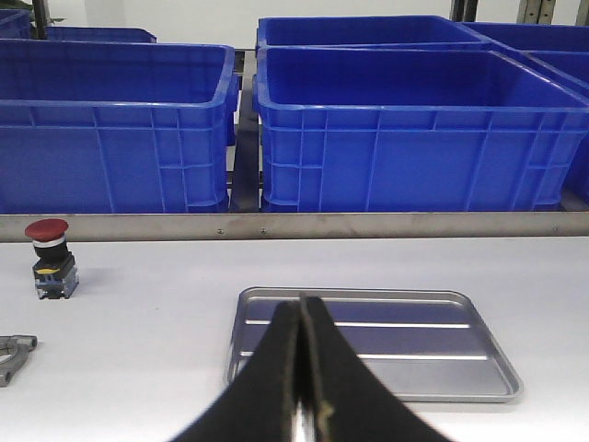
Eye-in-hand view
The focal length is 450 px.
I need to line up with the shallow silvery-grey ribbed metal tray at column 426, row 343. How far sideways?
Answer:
Close to 11.8 cm right.
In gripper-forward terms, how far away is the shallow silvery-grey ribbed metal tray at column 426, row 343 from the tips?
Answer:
24.9 cm more.
